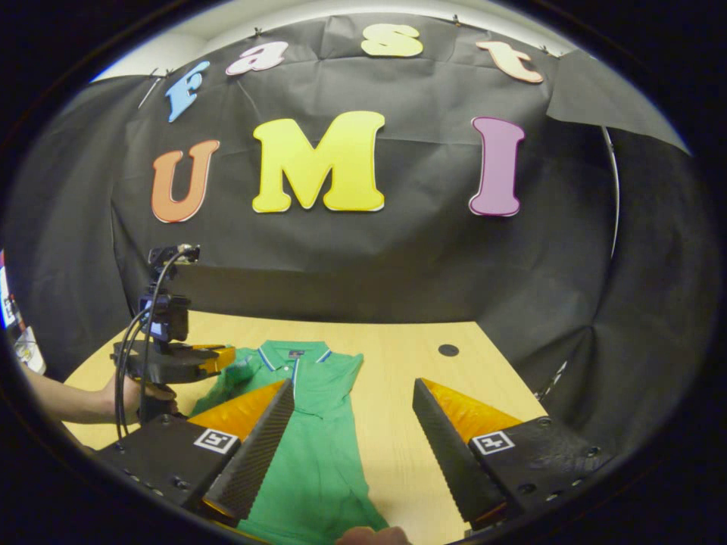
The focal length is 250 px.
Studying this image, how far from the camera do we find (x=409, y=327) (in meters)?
0.670

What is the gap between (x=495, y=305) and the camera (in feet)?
2.170

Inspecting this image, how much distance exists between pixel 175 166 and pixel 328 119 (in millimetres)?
529

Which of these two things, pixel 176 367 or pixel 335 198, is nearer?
pixel 176 367

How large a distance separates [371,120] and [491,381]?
77.4 centimetres

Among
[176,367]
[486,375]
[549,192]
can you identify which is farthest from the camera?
[549,192]

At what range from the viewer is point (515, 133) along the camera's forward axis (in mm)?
470

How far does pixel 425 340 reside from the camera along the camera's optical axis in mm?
604

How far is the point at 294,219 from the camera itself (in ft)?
1.942

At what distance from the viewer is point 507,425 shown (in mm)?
72

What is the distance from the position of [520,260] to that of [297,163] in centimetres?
69.3

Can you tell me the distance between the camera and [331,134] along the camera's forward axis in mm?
525

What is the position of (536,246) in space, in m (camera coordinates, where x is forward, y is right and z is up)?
(0.580, 0.516, 0.092)

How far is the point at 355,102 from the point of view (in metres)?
0.499

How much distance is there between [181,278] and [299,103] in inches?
28.30

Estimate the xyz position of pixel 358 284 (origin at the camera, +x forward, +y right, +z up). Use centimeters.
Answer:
(65.1, -1.3, -3.8)

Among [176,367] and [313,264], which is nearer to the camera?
[176,367]

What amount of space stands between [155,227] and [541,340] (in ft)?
4.387

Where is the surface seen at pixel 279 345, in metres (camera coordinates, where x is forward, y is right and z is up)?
(0.543, -0.207, -0.203)

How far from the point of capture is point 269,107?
499 millimetres

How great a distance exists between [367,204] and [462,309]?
0.443 m

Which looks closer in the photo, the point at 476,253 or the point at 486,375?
the point at 486,375

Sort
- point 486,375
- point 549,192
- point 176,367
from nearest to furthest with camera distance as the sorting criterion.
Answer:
point 176,367
point 486,375
point 549,192
